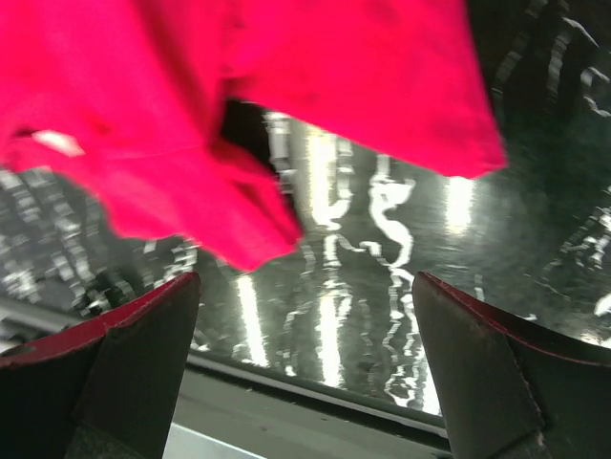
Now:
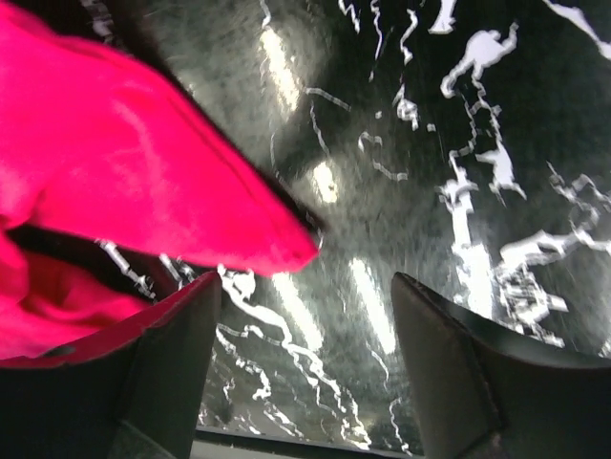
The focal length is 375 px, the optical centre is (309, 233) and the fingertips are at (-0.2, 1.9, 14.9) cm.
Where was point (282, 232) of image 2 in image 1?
[484, 137]
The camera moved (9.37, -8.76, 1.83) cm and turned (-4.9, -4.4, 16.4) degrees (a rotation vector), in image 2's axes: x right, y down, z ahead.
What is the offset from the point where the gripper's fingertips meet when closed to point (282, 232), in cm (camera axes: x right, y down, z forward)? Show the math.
In image 1: (484, 137)
Lens distortion: small
Without the rotation = (484, 137) rotated by (4.9, 4.4, -16.4) degrees = (484, 44)
Parallax in x = 484 − 282 = 202 px
Pixels from centre = 484 − 309 = 175 px
Depth = (focal length × move right − pixels from centre × move ahead) ÷ parallax = (375 × 9.37 − 175 × 1.83) ÷ 202 = (3513.75 − 320.25) ÷ 202 = 3193.5 ÷ 202 = 15.8 cm
Right of the camera = (x − centre x) × depth ÷ focal length = (282 − 309) × 15.8 ÷ 375 = -1.1 cm
Down from the camera = (y − centre y) × depth ÷ focal length = (232 − 233) × 15.8 ÷ 375 = 0.0 cm
From the fingertips = (right, down, depth) − fingertips = (-1.1, 0.0, 15.8) − (-0.2, 1.9, 14.9) = (-0.9, -1.9, 0.9) cm
If I closed now, would that point be between the fingertips? no
